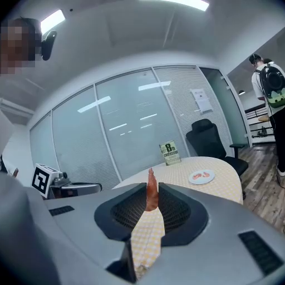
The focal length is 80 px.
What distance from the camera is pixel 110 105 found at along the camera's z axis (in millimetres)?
1233

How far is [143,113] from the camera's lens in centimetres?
122.7

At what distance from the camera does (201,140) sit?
1050 millimetres

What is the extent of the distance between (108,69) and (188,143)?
1.950m

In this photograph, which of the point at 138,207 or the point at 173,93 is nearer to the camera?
the point at 138,207

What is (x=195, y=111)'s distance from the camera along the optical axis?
1.229 m

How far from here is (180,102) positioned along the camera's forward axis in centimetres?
123.8

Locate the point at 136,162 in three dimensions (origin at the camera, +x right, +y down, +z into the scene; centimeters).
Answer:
(-8.5, 28.0, 118.6)

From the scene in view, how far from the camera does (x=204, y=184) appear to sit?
337 millimetres

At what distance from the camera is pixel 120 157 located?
1.189 m

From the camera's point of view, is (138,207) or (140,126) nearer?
(138,207)

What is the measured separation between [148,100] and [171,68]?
0.933m

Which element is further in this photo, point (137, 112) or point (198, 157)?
point (137, 112)

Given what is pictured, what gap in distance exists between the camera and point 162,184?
9.7cm

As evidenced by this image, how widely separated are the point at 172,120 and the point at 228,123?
5.818ft

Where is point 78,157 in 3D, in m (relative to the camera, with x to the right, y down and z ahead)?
(-1.015, 0.231, 1.188)

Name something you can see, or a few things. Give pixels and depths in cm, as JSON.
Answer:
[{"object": "orange shrimp", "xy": [151, 190], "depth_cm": 10.3}]
